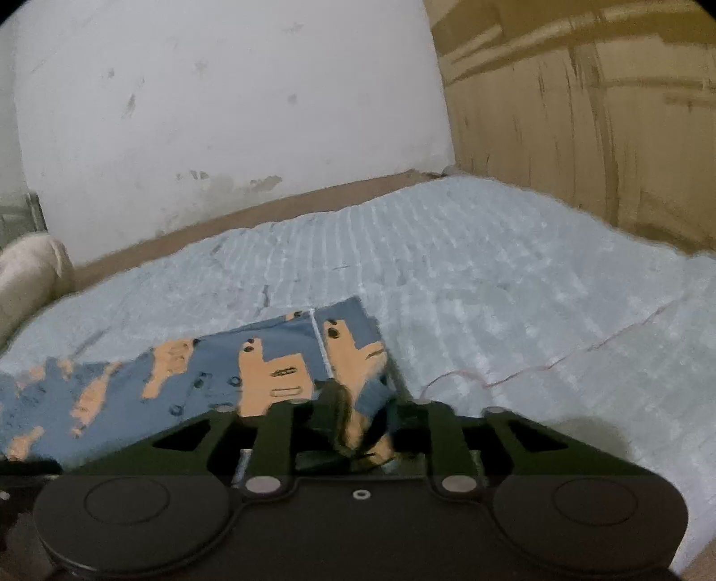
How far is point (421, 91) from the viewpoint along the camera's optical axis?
3.780 ft

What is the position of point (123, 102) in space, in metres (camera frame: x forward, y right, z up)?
(1.050, -1.129, 0.972)

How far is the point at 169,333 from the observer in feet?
0.977

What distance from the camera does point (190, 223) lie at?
137.7 centimetres

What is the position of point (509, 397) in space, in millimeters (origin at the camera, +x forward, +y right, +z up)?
(145, 70, -43)

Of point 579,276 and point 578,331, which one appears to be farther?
point 579,276

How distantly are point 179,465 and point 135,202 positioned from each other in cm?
172.7

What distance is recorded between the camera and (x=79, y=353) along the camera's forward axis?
313 mm

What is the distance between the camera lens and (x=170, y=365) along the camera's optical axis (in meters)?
0.212

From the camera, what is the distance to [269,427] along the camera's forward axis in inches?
3.02

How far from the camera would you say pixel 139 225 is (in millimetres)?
1358

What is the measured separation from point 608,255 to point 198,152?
1507mm

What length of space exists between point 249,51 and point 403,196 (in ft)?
3.775

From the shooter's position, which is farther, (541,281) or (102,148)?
(102,148)

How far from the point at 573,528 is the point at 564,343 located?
0.477 ft

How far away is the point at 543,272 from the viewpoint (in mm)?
234

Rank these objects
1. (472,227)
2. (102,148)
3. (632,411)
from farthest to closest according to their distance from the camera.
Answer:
(102,148)
(472,227)
(632,411)

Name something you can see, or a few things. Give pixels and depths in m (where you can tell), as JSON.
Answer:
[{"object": "light blue ribbed bedspread", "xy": [492, 291], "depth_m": 0.233}, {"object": "cream pillow", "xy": [27, 277]}, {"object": "pants", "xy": [215, 371], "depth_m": 0.198}, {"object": "white wall", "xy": [224, 112], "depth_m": 1.155}]
